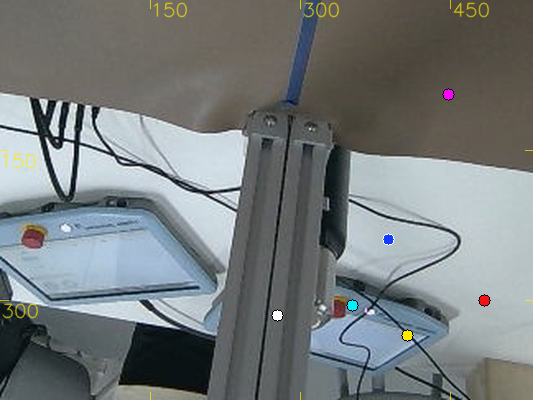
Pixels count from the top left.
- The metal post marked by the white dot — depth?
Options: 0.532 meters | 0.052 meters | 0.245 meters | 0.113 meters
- 0.532 meters
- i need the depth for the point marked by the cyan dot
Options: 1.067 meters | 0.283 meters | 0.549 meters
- 1.067 meters
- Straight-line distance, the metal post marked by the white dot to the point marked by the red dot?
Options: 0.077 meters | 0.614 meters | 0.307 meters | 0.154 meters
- 0.614 meters
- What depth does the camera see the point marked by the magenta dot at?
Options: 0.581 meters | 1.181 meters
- 0.581 meters
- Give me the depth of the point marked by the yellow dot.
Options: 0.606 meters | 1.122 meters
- 1.122 meters
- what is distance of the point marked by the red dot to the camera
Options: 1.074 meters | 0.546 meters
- 1.074 meters
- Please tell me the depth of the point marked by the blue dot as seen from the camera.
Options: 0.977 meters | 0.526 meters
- 0.977 meters
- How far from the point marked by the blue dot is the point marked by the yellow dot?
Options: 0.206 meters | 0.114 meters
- 0.206 meters
